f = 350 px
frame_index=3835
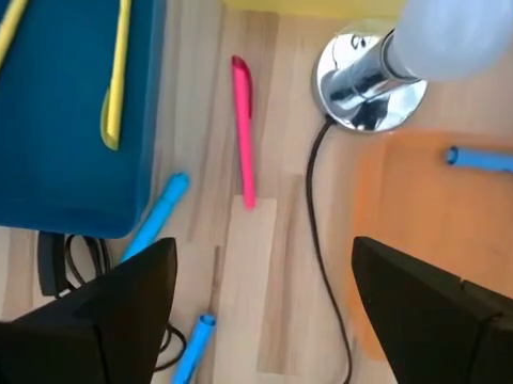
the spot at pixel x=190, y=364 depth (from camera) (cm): 32.7
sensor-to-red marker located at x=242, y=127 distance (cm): 31.3
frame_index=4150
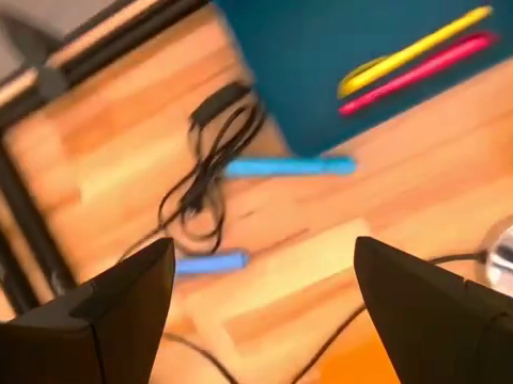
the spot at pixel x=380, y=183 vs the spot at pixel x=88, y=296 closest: spot at pixel x=88, y=296
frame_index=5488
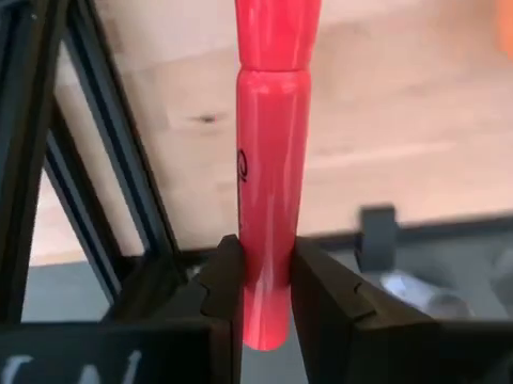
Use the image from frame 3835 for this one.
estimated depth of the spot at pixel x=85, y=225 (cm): 27.2
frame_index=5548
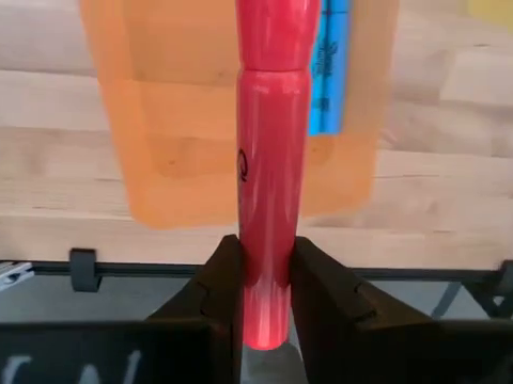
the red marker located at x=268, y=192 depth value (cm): 8.5
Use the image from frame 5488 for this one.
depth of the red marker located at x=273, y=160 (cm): 8.1
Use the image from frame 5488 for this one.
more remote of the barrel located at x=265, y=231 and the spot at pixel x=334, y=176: spot at pixel x=334, y=176
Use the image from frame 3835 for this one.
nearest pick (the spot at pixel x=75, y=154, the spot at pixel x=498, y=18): spot at pixel x=498, y=18
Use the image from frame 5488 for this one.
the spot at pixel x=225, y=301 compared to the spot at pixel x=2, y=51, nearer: spot at pixel x=225, y=301
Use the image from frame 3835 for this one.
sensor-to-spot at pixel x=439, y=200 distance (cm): 33.8
